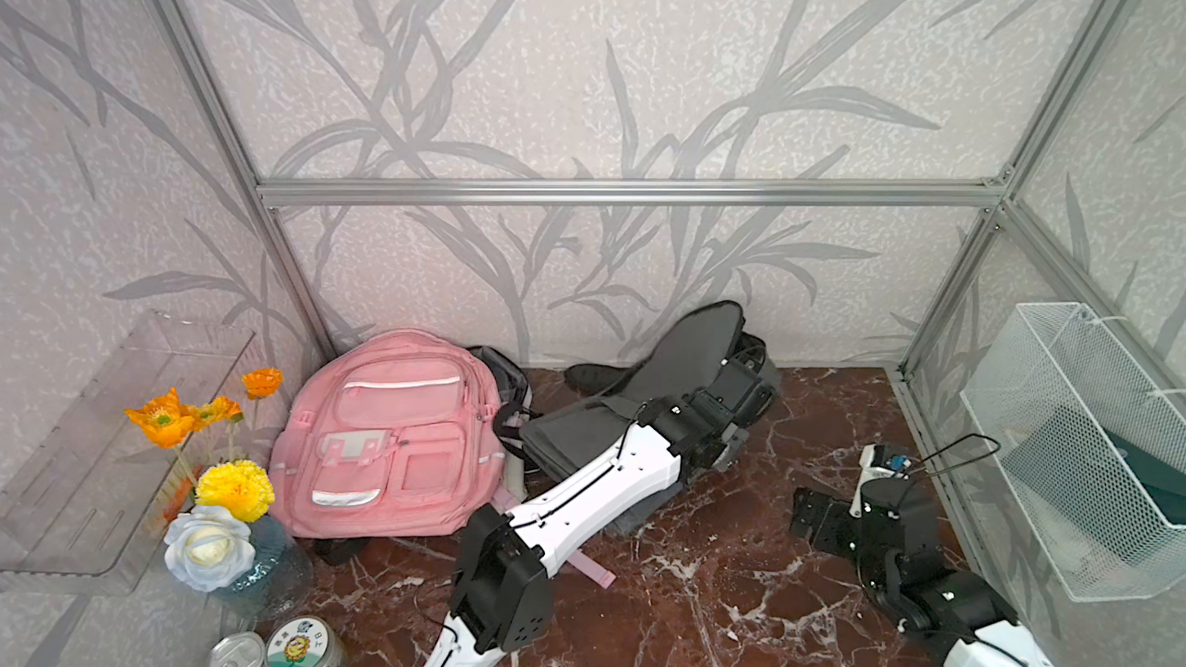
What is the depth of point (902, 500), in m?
0.569
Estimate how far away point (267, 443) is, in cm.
103.3
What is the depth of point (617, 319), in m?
1.193
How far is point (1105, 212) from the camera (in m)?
0.809
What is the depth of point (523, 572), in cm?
52.0
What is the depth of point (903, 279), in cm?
112.5
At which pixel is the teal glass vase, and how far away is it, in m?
(276, 577), 0.846 m
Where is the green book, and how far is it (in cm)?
(1171, 494), 64.1 cm
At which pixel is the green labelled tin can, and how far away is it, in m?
(306, 652), 0.786 m
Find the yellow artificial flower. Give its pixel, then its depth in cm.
(242, 486), 68.3 cm
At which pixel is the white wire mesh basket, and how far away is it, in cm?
(1132, 504), 62.0 cm
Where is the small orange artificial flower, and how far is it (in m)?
(263, 381), 0.751 m
